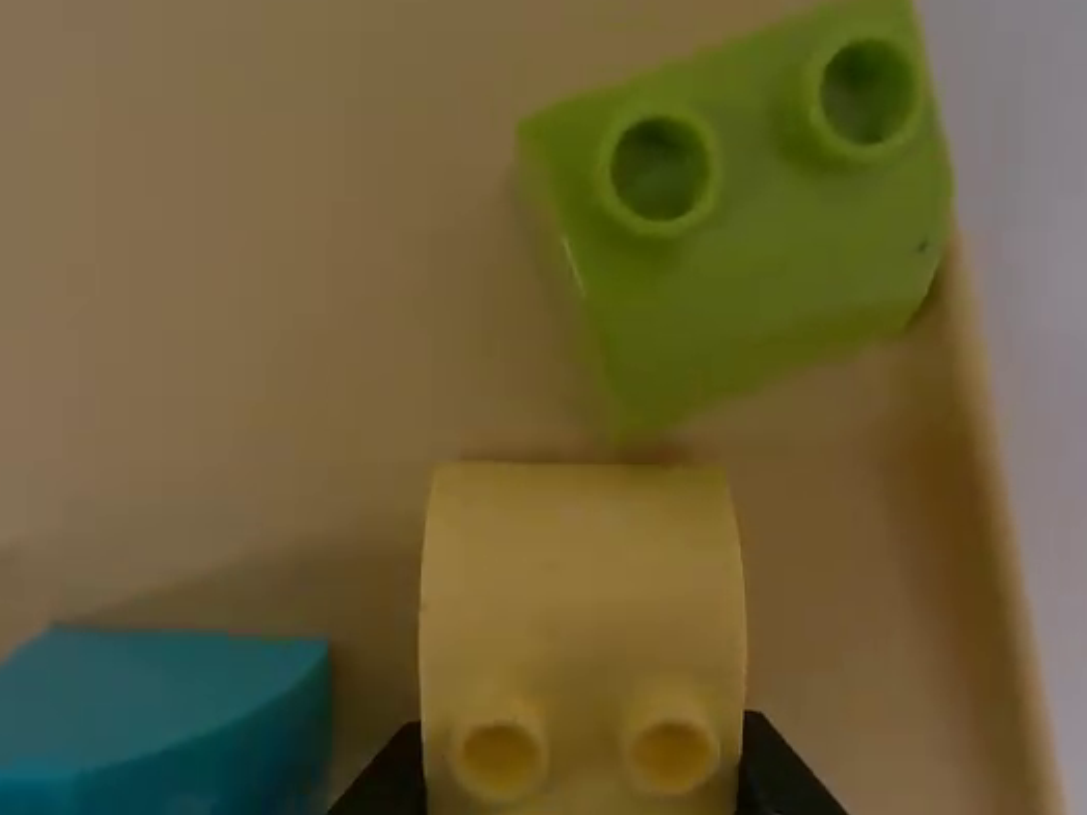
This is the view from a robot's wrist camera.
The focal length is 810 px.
I'd like the distance from the camera to the teal block near <169, 762>. Answer in a sentence.
It's roughly 69 millimetres from the lens.
How wide is the green block near <747, 214> where the fingers would close on it? Answer in a sentence.
My estimate is 34 millimetres.
How far does the yellow block near <581, 589> lie from the point of view of this shot? Tell me briefly.
Depth: 78 millimetres.
What distance separates the yellow block near <581, 589> from the teal block near <169, 762>? Answer in a sentence.
They're about 39 millimetres apart.
